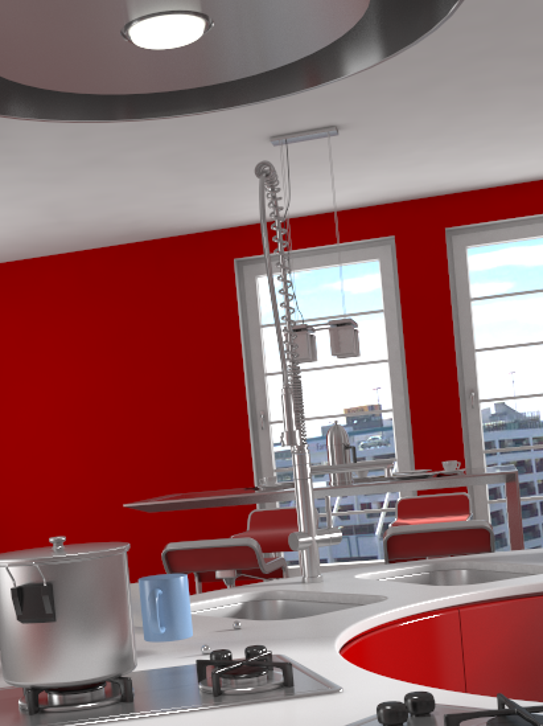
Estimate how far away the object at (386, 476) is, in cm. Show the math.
Edges: (363, 478), (418, 477)
Physical size ≈ 24.7 cm
Apparent size = √((418 − 363)² + (478 − 477)²) = 55 px
Focal length ≈ 1170 px
Distance = focal length × physical size ÷ apparent size = 1170 × 24.7 ÷ 55 = 525.4 cm
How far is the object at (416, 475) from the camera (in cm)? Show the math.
Edges: (392, 477), (436, 473)
Physical size ≈ 18.8 cm
Apparent size = √((436 − 392)² + (477 − 473)²) = 44 px
Distance = focal length × physical size ÷ apparent size = 1170 × 18.8 ÷ 44 = 499.9 cm
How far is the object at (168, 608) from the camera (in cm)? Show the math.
Edges: (162, 574), (169, 641)
Physical size ≈ 10.8 cm
Apparent size = √((169 − 162)² + (641 − 574)²) = 67 px
Distance = focal length × physical size ÷ apparent size = 1170 × 10.8 ÷ 67 = 188.6 cm
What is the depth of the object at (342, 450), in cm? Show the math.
Edges: (337, 423), (343, 485)
Physical size ≈ 28.5 cm
Apparent size = √((343 − 337)² + (485 − 423)²) = 62 px
Distance = focal length × physical size ÷ apparent size = 1170 × 28.5 ÷ 62 = 537.8 cm
